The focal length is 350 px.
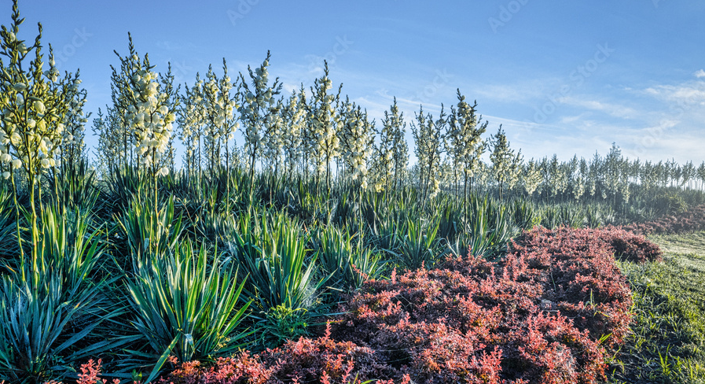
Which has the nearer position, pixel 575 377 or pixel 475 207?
pixel 575 377

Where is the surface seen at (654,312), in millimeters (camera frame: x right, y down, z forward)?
(4679, 1857, 5392)

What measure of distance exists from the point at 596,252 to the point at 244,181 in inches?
304

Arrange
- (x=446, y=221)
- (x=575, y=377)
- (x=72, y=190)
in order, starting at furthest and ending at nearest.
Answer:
(x=446, y=221)
(x=72, y=190)
(x=575, y=377)

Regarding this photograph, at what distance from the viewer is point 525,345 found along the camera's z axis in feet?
10.1

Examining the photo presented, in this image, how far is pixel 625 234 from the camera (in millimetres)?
9556

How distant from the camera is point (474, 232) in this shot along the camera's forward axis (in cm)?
725

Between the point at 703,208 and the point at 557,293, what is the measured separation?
3188 centimetres

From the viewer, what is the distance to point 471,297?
4.01 meters

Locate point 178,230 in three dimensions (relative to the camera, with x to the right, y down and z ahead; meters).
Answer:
(-2.37, 0.52, 4.76)

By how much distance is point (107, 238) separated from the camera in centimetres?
465

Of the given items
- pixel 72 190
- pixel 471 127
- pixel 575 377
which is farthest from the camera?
pixel 471 127

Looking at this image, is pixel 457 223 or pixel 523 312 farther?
pixel 457 223

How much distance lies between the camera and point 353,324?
343 centimetres

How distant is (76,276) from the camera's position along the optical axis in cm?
369

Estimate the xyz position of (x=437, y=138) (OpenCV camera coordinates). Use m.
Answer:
(2.63, -1.64, 10.75)

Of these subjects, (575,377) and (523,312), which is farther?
(523,312)

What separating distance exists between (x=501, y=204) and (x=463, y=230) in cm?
282

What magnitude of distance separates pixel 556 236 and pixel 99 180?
446 inches

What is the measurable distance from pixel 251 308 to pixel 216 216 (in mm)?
2269

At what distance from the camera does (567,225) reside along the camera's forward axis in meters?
13.2

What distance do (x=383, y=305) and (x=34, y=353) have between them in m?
2.88

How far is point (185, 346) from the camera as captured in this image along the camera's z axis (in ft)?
8.40
